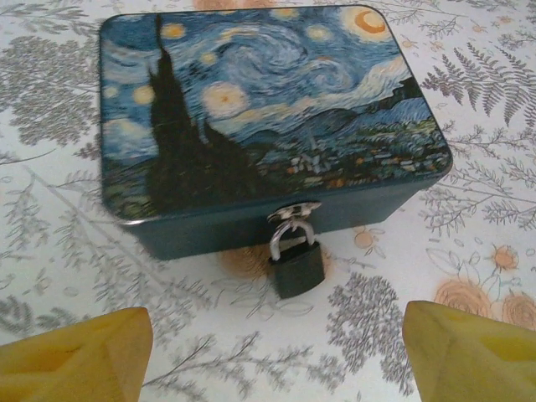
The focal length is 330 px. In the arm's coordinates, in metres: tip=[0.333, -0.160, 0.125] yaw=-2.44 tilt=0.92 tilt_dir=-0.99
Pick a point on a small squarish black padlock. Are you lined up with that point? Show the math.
Small squarish black padlock: at (296, 268)
Going straight down, the gripper lands at: (248, 341)
Error right in the image ≈ 0.025 m
Error up in the image ≈ 0.038 m
Image right, in the arm's axes = (cos(yaw), sin(yaw)) = (cos(-2.44), sin(-2.44)) = (-0.764, -0.645)
Image up, in the arm's axes = (-sin(yaw), cos(yaw)) = (0.645, -0.764)
Move = error right × image right + error up × image up = 0.025 × (-0.764, -0.645) + 0.038 × (0.645, -0.764) = (0.005, -0.045) m
Target = tip + move = (0.333, -0.160) + (0.005, -0.045) = (0.338, -0.205) m
Distance to move = √(0.005² + (-0.045)²) = 0.045 m
Lined up (within 0.02 m)? 0.045 ≥ 0.02, so no
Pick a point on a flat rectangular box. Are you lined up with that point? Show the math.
Flat rectangular box: at (268, 109)
Going straight down, the gripper lands at: (248, 341)
Error right in the image ≈ 0.002 m
Error up in the image ≈ 0.107 m
Image right, in the arm's axes = (cos(yaw), sin(yaw)) = (cos(-2.44), sin(-2.44)) = (-0.764, -0.645)
Image up, in the arm's axes = (-sin(yaw), cos(yaw)) = (0.645, -0.764)
Move = error right × image right + error up × image up = 0.002 × (-0.764, -0.645) + 0.107 × (0.645, -0.764) = (0.067, -0.083) m
Target = tip + move = (0.333, -0.160) + (0.067, -0.083) = (0.400, -0.243) m
Distance to move = √(0.067² + (-0.083)²) = 0.107 m
Lined up (within 0.02 m)? 0.107 ≥ 0.02, so no
